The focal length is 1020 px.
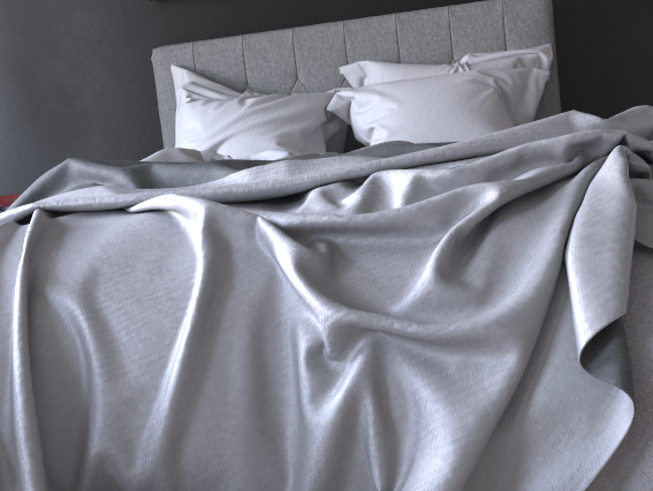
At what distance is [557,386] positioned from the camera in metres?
1.85

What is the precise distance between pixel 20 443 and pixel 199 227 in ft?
1.83

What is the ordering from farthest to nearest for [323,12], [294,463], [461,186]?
[323,12]
[461,186]
[294,463]

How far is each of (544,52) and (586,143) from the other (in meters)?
2.34

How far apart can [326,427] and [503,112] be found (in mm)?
2370

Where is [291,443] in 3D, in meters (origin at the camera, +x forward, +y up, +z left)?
(1.97, -0.38, 0.07)

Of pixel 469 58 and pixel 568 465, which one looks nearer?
pixel 568 465

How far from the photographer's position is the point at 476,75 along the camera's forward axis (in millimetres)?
4045

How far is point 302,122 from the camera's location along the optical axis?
163 inches

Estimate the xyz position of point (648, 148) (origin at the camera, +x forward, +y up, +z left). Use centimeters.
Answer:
(216, 20, -67)

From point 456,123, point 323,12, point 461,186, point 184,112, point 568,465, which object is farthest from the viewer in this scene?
point 323,12

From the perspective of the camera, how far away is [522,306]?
6.13ft

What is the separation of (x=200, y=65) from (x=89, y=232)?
2.43 meters

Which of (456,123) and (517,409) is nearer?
(517,409)

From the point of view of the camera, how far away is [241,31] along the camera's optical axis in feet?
15.6

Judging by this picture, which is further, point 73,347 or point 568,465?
point 73,347

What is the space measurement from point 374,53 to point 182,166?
6.72 ft

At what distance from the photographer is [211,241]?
2.10m

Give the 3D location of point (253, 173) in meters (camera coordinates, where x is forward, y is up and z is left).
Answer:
(2.52, 0.18, 0.18)

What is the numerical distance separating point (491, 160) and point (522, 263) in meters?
0.29

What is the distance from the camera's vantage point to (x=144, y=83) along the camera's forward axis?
15.8 feet

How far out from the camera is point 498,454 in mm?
1880

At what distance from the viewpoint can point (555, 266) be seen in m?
1.91
